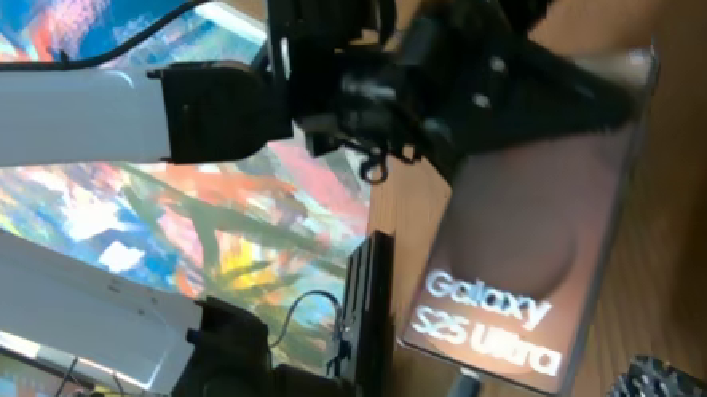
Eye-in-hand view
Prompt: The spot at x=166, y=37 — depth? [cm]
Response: Looks like 84.5 cm.

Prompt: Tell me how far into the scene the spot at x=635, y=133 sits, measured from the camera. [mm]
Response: It's roughly 223 mm from the lens.

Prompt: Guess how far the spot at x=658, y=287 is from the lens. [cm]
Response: That's 25.2 cm.

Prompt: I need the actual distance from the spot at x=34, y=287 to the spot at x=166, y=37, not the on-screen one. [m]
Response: It comes to 0.615 m.

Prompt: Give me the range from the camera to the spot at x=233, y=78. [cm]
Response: Depth: 30.6 cm.

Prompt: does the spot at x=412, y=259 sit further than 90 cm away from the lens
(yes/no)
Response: No.

